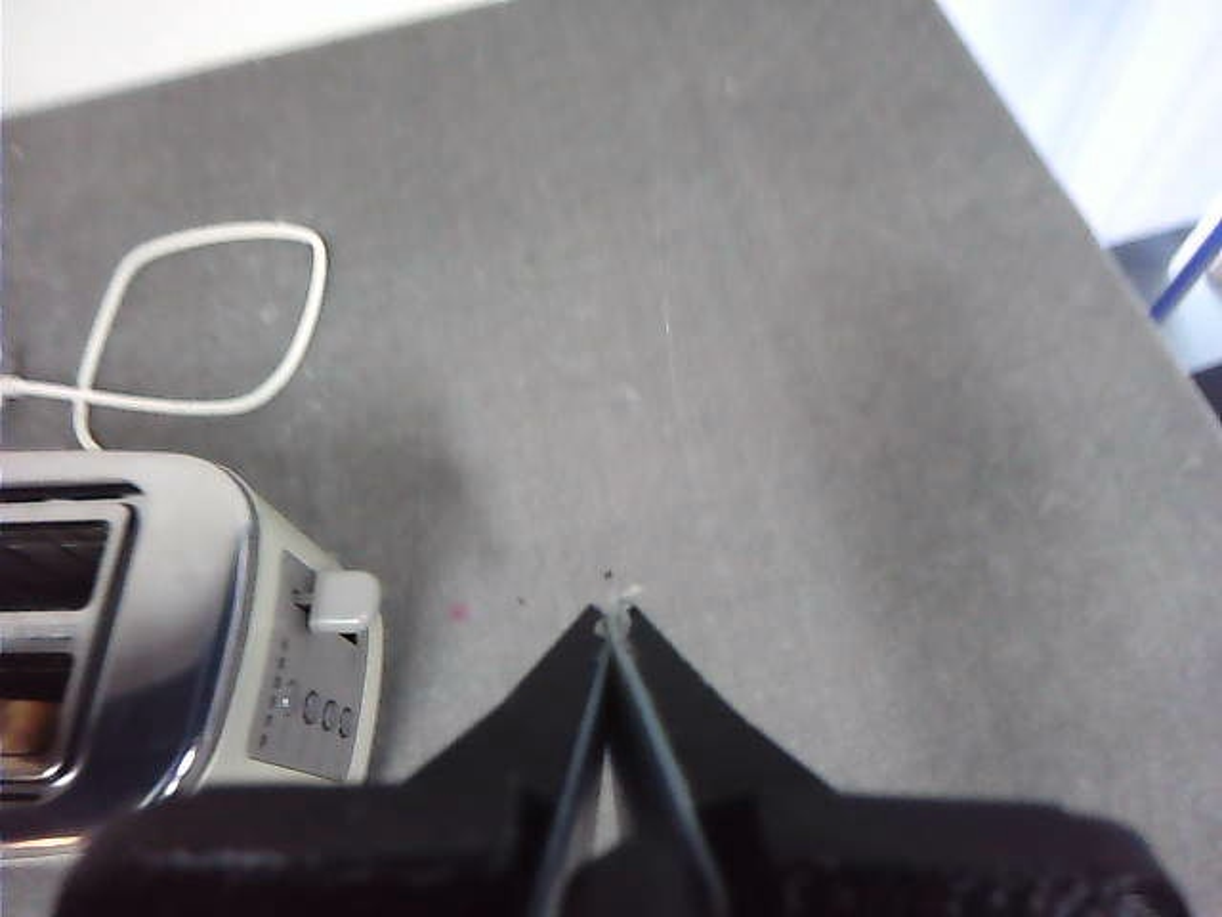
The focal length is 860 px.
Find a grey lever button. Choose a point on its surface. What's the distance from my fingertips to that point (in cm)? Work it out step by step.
Where the fingertips would meet: pixel (625, 622), depth ≈ 13.4 cm
Grey lever button: pixel (338, 602), depth ≈ 36.7 cm
Ahead = object depth − fingertip depth = 36.7 − 13.4 = 23.3 cm
Right of the fingertips ≈ -12.2 cm
Down from the fingertips ≈ 3.6 cm
Distance = √(ahead² + right² + down²) = √(23.3² + (-12.2)² + 3.6²) = 26.5 cm
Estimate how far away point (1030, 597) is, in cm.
47.8
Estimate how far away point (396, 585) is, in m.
0.505
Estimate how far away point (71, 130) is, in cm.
68.5
